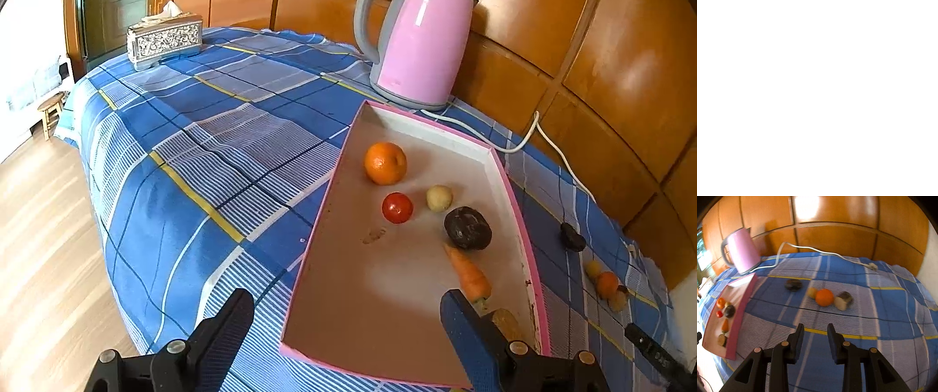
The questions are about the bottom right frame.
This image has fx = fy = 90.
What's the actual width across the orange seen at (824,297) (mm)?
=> Around 39 mm
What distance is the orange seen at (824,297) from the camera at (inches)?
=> Around 7.4 in
